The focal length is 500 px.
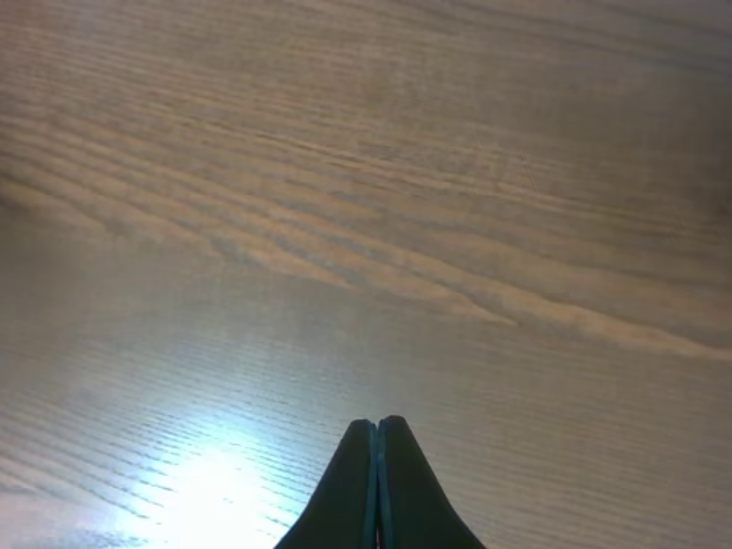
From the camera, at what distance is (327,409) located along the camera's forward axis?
1.042 ft

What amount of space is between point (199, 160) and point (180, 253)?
67 mm

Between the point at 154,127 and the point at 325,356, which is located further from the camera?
the point at 154,127

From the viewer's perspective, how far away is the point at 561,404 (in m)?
0.303

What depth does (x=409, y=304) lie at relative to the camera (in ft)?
1.052

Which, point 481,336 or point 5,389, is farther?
point 5,389

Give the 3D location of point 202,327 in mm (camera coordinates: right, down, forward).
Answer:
(-110, 35, 333)

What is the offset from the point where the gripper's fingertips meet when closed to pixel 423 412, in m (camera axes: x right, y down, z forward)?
(0.035, 0.052, 0.216)

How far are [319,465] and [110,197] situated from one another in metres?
0.236

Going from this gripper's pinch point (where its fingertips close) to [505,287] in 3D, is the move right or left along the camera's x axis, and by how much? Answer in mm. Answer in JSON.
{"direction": "right", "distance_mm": 89}

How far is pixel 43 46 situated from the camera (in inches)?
14.67

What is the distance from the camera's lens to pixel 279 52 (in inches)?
13.87

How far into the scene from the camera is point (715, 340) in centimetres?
29.8

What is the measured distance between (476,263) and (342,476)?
10.38 inches

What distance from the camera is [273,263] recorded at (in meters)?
0.333

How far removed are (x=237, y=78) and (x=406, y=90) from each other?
0.399ft

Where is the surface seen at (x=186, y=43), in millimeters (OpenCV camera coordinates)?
(-131, -169, 361)

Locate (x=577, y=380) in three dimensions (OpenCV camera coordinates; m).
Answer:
(0.131, 0.065, 0.304)

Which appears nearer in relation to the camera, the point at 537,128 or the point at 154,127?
the point at 537,128

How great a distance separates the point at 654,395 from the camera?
0.298m

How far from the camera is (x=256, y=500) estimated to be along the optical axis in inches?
12.40

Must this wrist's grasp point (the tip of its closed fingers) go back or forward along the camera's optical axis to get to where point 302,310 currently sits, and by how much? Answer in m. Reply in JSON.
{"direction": "forward", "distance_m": 0.232}

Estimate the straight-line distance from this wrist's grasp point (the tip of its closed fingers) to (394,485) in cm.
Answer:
2.9

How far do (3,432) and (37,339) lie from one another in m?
0.066

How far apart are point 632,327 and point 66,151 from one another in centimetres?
40.6
